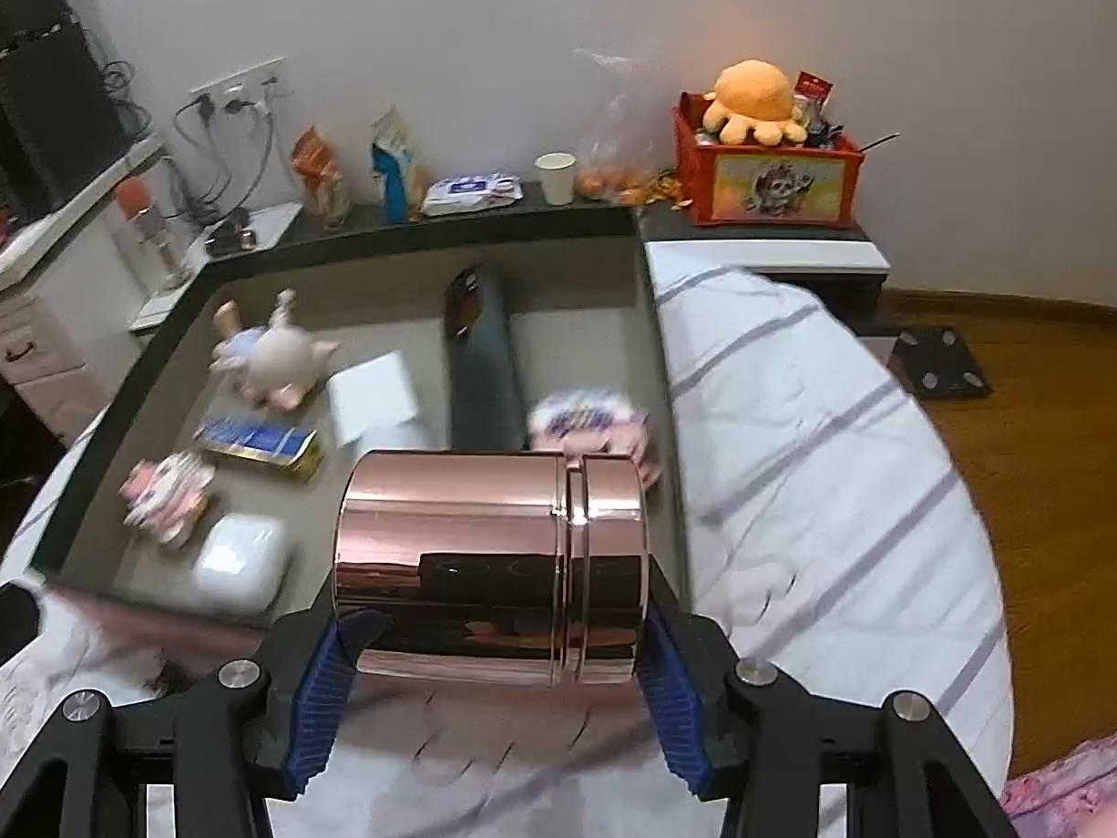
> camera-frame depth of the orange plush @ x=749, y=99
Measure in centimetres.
That's 75.7 centimetres.
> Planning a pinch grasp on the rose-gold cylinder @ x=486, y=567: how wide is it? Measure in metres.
Close to 0.052 metres.
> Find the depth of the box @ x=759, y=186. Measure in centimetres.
83.3 centimetres.
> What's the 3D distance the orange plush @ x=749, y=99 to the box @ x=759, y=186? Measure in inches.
6.1 inches or so.
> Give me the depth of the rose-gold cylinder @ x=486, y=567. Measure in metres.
Its depth is about 0.089 metres.
